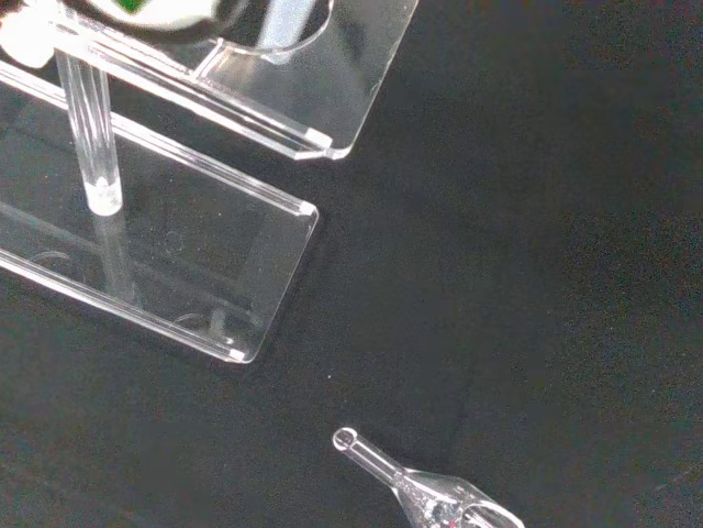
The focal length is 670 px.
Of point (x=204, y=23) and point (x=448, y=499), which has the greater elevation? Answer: point (x=204, y=23)
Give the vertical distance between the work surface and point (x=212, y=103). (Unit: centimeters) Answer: 18.0
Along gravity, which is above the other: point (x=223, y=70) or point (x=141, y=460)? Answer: point (x=223, y=70)
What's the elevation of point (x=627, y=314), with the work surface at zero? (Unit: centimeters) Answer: 0.0
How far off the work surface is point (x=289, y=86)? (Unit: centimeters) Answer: 18.4
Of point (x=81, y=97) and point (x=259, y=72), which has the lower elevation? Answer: point (x=81, y=97)
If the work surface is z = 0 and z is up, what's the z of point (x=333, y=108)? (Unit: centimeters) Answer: 18.4
